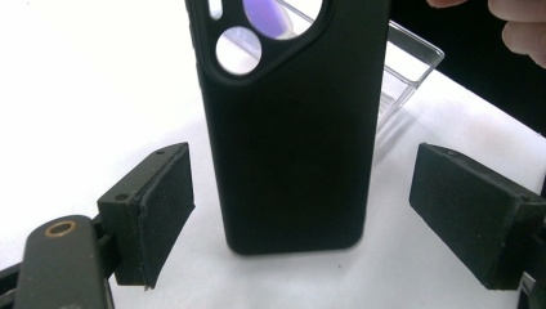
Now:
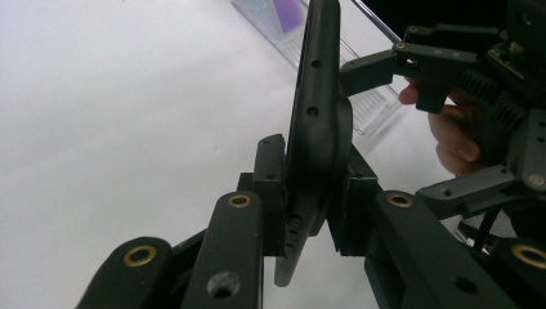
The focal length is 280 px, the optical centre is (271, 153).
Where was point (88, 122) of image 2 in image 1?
out of view
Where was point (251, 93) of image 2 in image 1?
hidden
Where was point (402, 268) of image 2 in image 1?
on the gripper
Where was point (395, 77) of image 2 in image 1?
[402, 75]
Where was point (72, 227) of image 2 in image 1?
out of view
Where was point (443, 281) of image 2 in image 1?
on the gripper
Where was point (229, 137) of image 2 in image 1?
[189, 150]
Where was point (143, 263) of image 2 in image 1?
on the gripper
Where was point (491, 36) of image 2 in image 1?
moved
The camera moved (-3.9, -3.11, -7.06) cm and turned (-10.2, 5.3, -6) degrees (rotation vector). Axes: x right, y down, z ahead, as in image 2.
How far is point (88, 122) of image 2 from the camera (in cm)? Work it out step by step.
Match in image 1: out of view, so can't triangulate
Depth ≈ 23.0 cm
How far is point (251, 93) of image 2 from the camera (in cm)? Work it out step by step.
Match in image 1: hidden, so can't triangulate
Depth ≈ 31.0 cm
